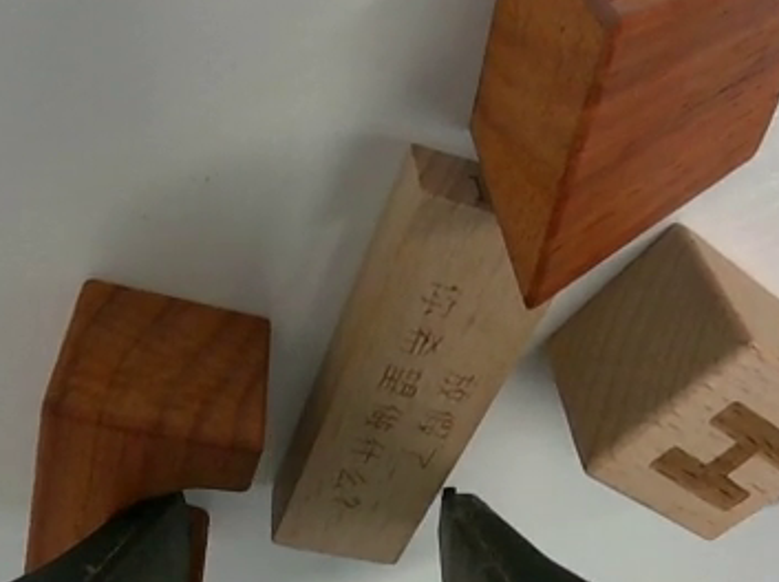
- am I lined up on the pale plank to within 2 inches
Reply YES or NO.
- YES
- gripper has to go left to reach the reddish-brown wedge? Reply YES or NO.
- NO
